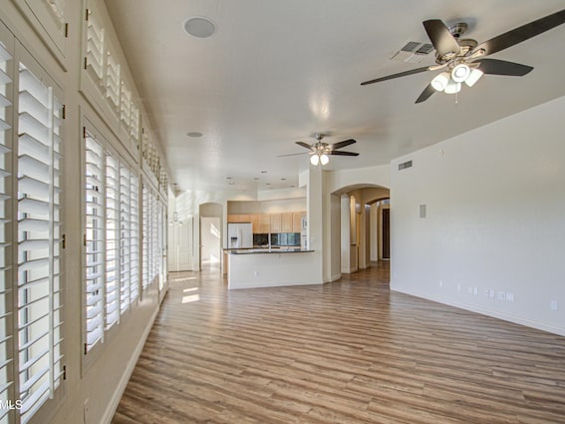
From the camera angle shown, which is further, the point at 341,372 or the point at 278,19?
the point at 341,372

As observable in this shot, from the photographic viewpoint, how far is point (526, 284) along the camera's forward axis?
4787 millimetres

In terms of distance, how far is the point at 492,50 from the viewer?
8.29ft

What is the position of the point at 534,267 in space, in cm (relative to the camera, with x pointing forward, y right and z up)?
(468, 363, -80)

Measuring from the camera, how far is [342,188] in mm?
8653

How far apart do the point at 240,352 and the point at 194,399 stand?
108 cm

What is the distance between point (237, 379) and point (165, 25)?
324 centimetres

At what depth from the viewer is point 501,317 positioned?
16.8 feet

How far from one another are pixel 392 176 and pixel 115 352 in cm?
687

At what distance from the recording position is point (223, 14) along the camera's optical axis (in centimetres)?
244

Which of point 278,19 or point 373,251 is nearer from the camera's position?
point 278,19

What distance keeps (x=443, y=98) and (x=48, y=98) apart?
4383 millimetres

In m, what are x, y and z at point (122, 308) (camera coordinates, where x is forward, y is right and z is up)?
(2.70, -1.40, -0.84)

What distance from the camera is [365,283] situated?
28.1 ft

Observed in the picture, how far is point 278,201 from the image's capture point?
12174mm

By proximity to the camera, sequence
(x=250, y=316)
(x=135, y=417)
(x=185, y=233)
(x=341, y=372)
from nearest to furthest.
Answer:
1. (x=135, y=417)
2. (x=341, y=372)
3. (x=250, y=316)
4. (x=185, y=233)

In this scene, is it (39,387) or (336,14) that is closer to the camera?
(39,387)

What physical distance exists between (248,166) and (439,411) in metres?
6.34

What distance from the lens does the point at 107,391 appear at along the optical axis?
2312mm

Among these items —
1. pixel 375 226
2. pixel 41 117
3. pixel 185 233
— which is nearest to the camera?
pixel 41 117

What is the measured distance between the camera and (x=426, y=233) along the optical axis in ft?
21.9

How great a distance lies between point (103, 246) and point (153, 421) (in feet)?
4.71

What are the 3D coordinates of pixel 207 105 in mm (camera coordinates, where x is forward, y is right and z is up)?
(4164, -1001, 1422)
